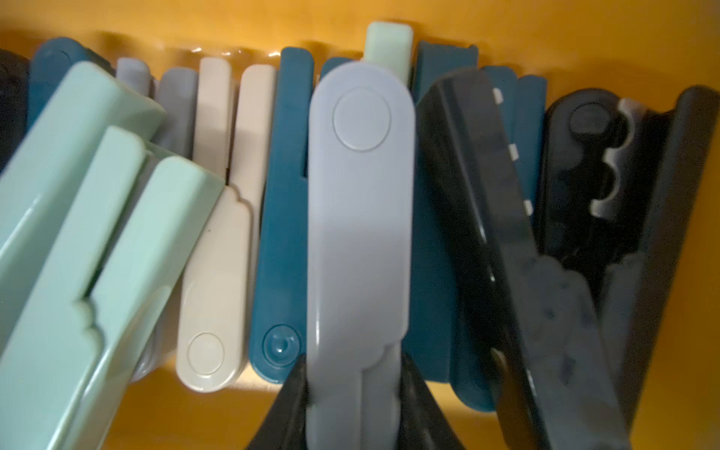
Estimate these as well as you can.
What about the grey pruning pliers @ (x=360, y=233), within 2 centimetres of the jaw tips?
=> no
